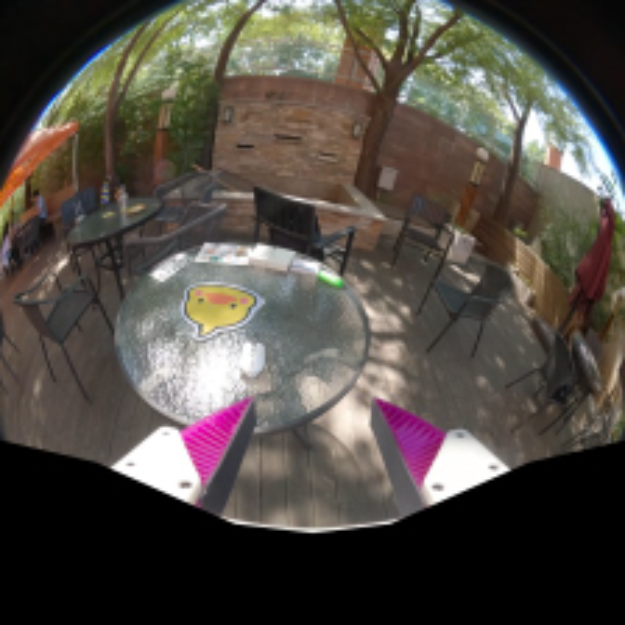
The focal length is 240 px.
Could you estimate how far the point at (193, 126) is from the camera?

From where the picture was taken, the point at (193, 126) is about 262 cm away.

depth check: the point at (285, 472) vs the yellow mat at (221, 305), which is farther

Between the yellow mat at (221, 305) and the point at (285, 472), the one that lies farther from the camera is the point at (285, 472).

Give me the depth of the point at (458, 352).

From the look of it, the point at (458, 352) is 184 cm from the camera.

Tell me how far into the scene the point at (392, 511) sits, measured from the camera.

Relative to the camera, the point at (392, 511) sits at a depth of 84 cm.

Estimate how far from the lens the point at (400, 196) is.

The camera sees the point at (400, 196) at a depth of 446 cm.

